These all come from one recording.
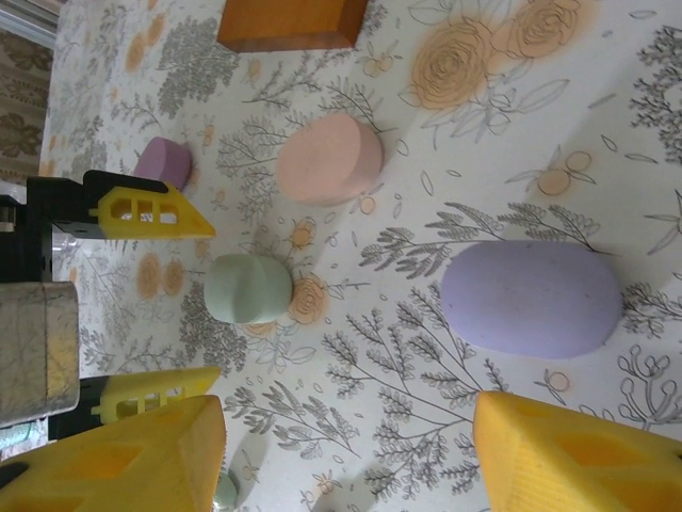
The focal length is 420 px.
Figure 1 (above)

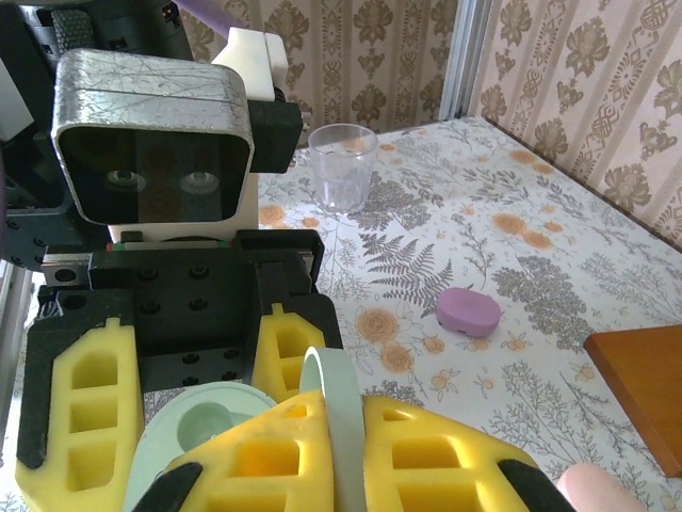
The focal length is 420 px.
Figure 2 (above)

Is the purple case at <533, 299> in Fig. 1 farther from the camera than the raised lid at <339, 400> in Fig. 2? Yes.
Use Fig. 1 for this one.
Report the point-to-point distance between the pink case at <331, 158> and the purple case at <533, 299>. Approx. 11.3 cm.
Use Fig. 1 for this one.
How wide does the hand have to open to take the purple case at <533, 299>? Approx. 3.9 cm.
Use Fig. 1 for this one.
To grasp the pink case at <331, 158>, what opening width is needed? Approx. 6.0 cm.
